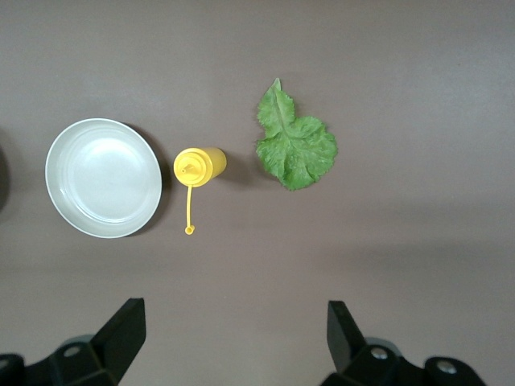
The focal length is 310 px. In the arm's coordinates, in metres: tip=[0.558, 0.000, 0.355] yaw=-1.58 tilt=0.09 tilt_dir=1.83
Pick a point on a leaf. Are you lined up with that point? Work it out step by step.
Leaf: at (298, 152)
Spot straight below the gripper: (269, 200)
Gap right in the image: about 0.046 m
Gap up in the image: about 0.078 m
Image right, in the arm's axes = (cos(yaw), sin(yaw)) = (cos(-1.58), sin(-1.58)) = (-0.009, -1.000)
Image up, in the arm's axes = (-sin(yaw), cos(yaw)) = (1.000, -0.009)
Move = gap right * image right + gap up * image up = 0.046 * (-0.009, -1.000) + 0.078 * (1.000, -0.009) = (0.078, -0.047) m
New position = tip + move = (0.558, 0.000) + (0.078, -0.047) = (0.636, -0.047) m
Distance to move = sqrt(0.078^2 + (-0.047)^2) = 0.091 m
Lined up (within 0.02 m)? 0.091 >= 0.02, so no
